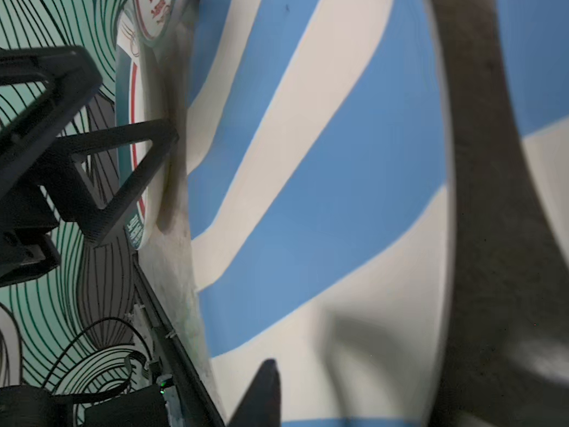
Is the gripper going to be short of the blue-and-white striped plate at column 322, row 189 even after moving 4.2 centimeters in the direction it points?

no

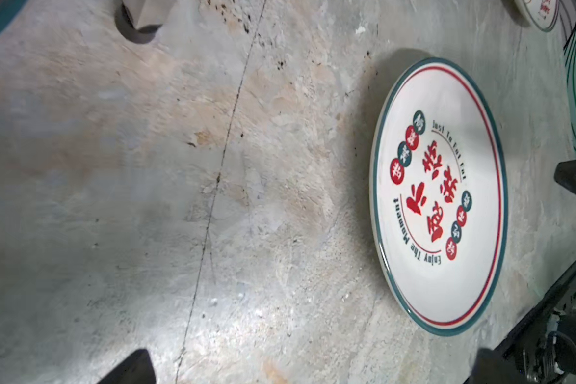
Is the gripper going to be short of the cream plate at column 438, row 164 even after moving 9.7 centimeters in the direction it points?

yes

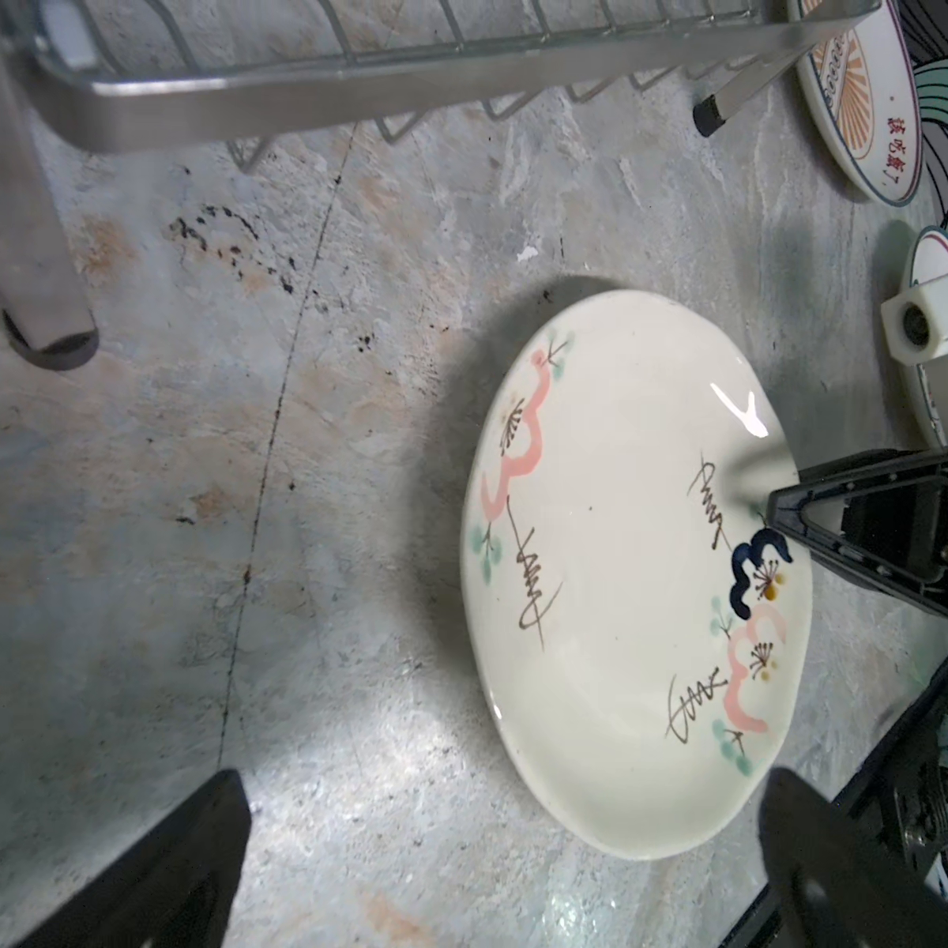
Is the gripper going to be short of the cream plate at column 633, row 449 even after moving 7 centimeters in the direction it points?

yes

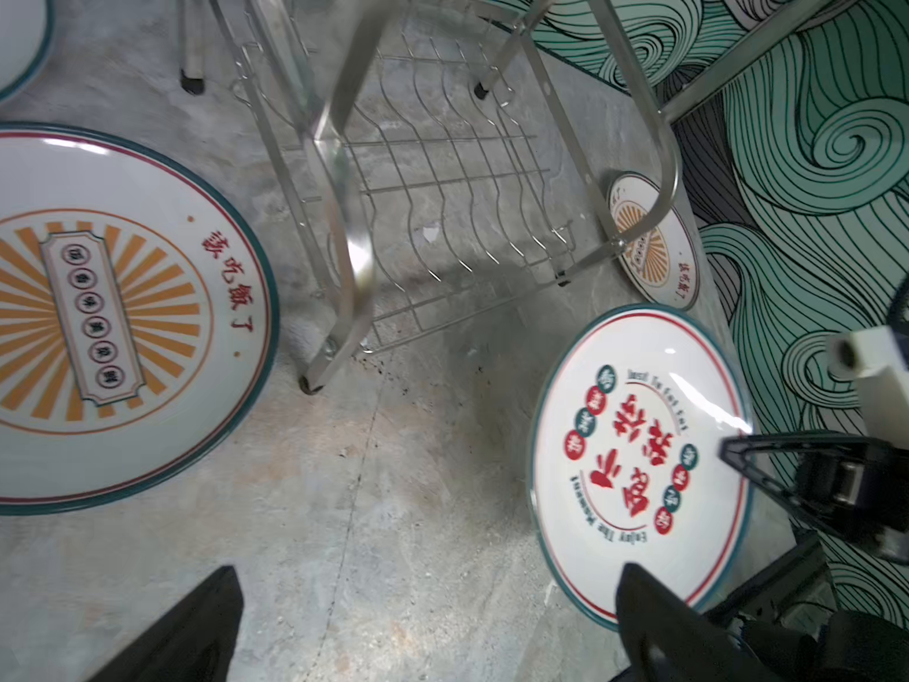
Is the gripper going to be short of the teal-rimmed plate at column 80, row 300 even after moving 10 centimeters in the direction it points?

yes

